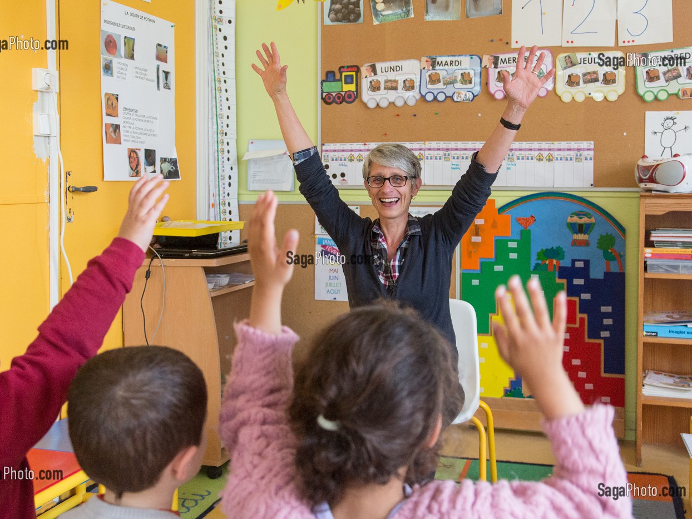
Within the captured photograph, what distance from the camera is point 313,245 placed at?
373cm

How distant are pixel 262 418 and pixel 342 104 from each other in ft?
9.63

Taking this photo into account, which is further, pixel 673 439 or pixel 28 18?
pixel 673 439

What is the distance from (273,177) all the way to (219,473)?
5.36 ft

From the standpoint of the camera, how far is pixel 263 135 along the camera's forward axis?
12.3 ft

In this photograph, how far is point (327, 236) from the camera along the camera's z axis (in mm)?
3667

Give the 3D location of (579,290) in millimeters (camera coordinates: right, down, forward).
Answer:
(1156, 151, 3369)

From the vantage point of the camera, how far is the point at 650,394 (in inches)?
122

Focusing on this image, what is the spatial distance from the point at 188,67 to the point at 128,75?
1.76 ft

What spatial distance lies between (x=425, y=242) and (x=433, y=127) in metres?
1.61

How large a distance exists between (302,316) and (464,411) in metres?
1.70

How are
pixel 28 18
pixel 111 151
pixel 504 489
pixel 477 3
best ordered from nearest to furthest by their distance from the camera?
pixel 504 489 < pixel 28 18 < pixel 111 151 < pixel 477 3

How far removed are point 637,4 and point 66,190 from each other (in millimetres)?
2701

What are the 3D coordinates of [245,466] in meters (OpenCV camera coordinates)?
(-0.13, 0.27, 0.87)

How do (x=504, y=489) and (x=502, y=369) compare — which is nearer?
(x=504, y=489)

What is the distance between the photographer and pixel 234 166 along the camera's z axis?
12.4 ft

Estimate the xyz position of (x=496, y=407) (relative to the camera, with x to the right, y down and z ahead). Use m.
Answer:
(0.78, 0.76, 3.50)

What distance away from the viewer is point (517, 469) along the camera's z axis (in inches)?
117

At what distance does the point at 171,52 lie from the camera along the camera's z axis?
129 inches

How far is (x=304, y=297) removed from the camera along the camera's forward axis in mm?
3769

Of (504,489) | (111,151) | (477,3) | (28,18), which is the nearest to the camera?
(504,489)

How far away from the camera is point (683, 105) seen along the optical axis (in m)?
3.20

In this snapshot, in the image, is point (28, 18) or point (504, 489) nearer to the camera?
point (504, 489)
